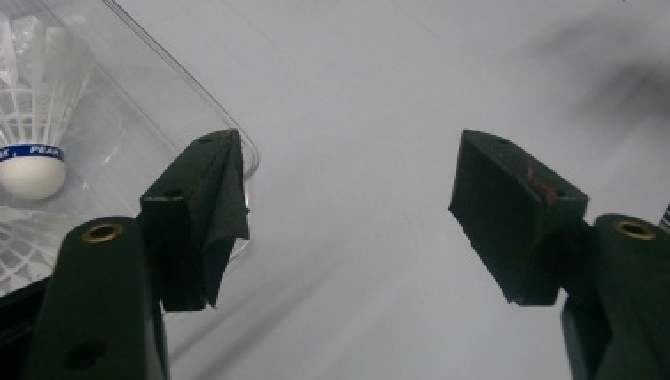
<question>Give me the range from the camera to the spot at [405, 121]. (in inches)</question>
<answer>10.7 inches</answer>
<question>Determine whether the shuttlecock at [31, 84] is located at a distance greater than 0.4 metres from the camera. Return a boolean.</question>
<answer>false</answer>
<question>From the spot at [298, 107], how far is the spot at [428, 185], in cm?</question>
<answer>10.1 centimetres</answer>
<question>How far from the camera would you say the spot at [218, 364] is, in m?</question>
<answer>0.178 metres</answer>
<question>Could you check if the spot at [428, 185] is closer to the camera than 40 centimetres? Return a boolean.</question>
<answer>true</answer>
